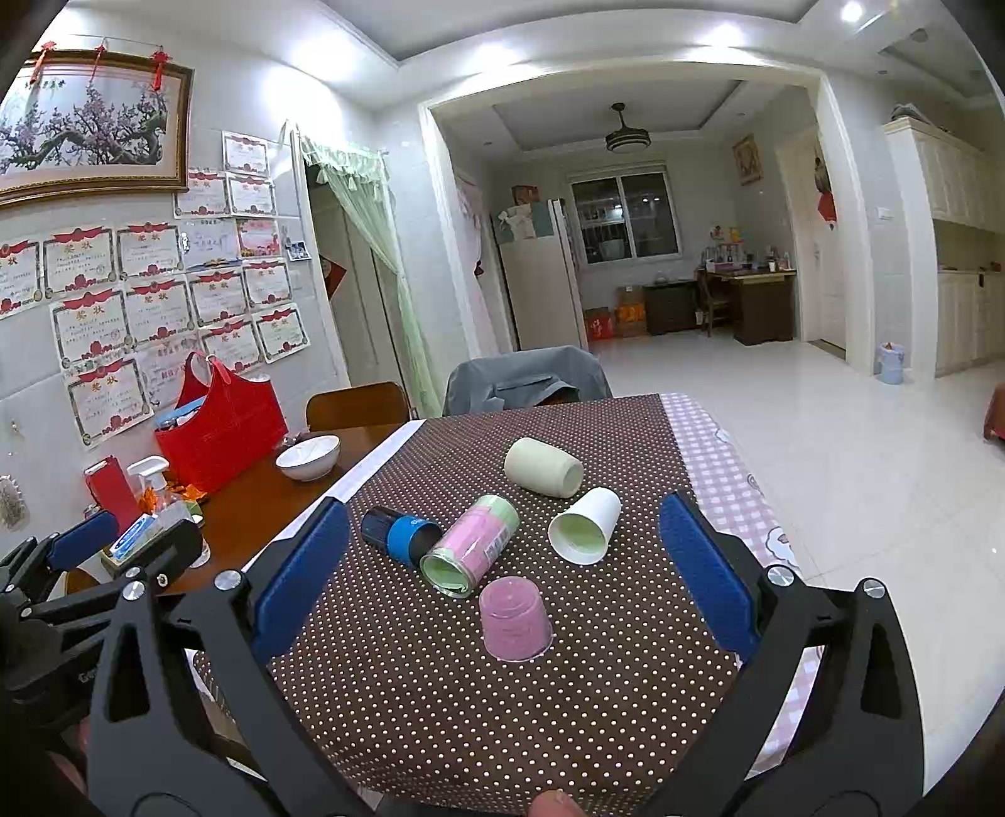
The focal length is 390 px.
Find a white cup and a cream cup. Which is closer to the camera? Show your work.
White cup: pixel (585, 525), depth: about 41.3 cm
Cream cup: pixel (544, 469), depth: about 53.2 cm
Comparison: 41.3 < 53.2
Closer: white cup
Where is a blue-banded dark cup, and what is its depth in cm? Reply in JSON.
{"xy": [399, 535], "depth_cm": 43.4}
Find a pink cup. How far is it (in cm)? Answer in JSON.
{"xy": [516, 619], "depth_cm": 28.0}
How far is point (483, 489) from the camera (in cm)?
61.3
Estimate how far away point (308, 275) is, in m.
1.550
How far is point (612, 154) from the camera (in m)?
4.239
